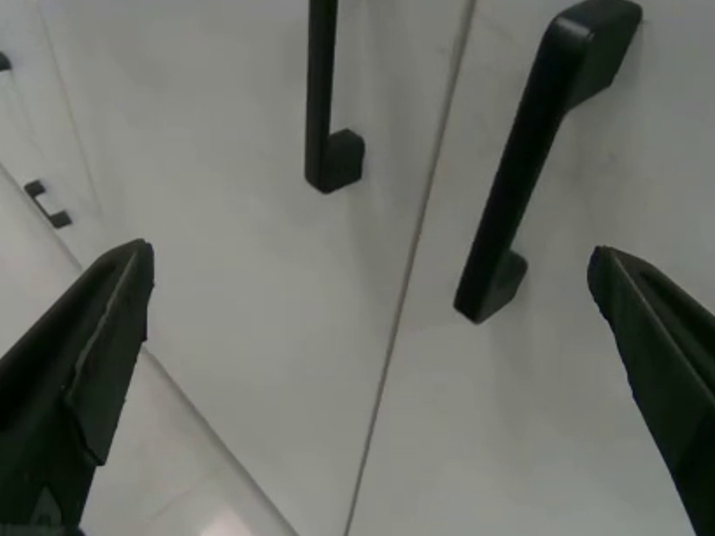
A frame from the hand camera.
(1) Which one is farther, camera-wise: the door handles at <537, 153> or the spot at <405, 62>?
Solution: the spot at <405, 62>
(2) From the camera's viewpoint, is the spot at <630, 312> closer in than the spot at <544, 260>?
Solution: yes
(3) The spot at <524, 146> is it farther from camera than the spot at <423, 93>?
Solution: no
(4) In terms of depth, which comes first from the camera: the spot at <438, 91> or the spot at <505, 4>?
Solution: the spot at <505, 4>
